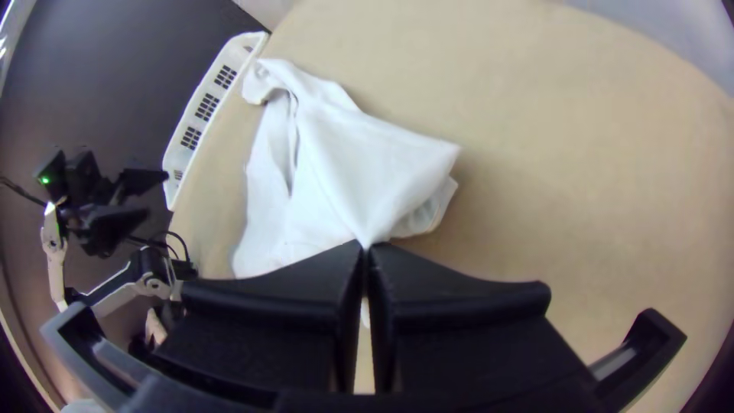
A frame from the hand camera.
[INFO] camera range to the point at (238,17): 1207 mm
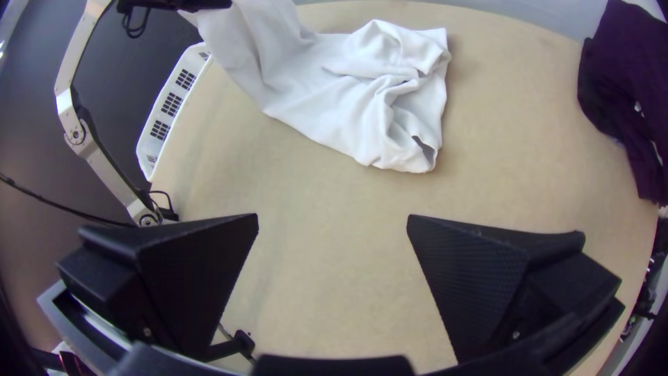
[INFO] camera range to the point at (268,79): 400 mm
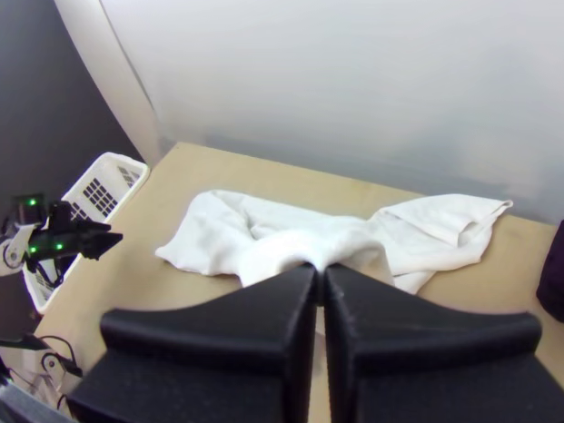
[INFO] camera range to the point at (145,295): 584 mm
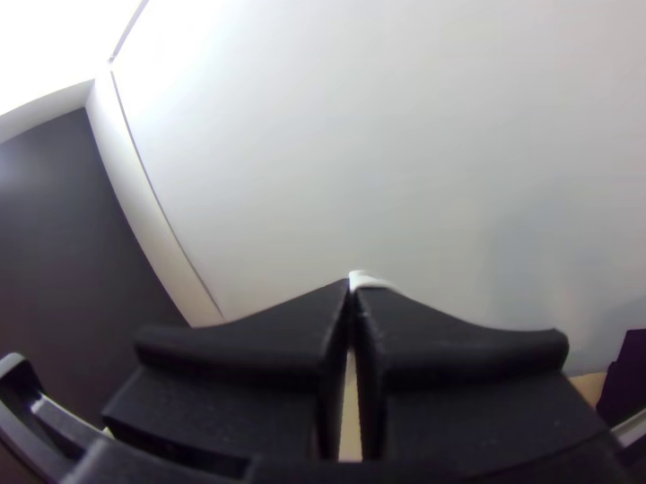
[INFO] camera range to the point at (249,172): 741 mm
